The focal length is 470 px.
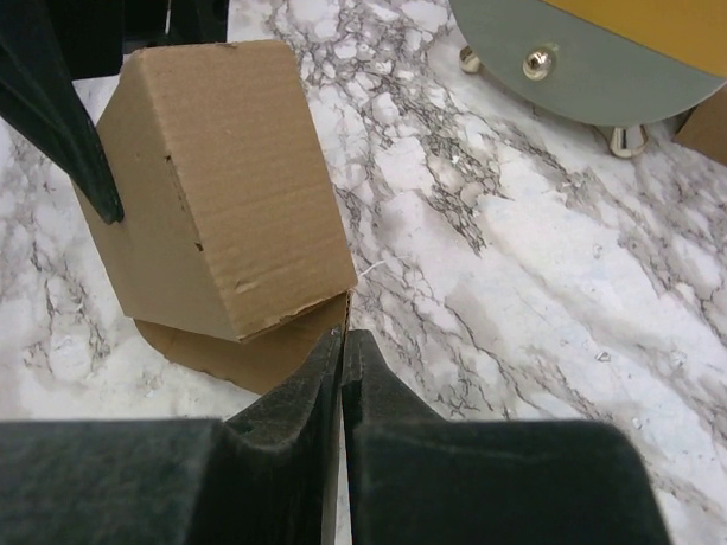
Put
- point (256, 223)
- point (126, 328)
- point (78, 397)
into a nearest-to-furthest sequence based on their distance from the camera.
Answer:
point (256, 223) → point (78, 397) → point (126, 328)

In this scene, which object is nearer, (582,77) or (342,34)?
(582,77)

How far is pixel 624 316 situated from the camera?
29.9 centimetres

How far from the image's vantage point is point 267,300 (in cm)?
15.4

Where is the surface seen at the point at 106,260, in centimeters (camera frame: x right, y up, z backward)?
(-15.1, 0.7, -27.3)

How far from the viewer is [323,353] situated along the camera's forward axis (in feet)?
0.384

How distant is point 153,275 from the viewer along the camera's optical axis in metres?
0.198

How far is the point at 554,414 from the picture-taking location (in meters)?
0.270

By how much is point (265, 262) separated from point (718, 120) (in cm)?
36.7

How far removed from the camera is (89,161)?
7.43 inches

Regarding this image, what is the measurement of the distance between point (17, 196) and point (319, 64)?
0.286 m

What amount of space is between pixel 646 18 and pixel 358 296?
24.4cm

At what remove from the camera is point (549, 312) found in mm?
304

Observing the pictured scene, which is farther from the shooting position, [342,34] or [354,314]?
[342,34]

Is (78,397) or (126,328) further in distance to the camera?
(126,328)

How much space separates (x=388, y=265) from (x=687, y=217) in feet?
0.727

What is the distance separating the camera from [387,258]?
331 millimetres

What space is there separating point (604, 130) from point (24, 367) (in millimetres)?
464

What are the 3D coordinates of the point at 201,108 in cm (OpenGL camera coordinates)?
(-4.9, 5.0, -14.2)

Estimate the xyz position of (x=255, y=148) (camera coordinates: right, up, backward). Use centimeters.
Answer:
(-3.5, 4.0, -15.3)

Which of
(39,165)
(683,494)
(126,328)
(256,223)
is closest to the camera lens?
(256,223)

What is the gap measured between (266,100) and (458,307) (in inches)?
7.77

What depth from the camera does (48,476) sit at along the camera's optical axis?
0.031 metres
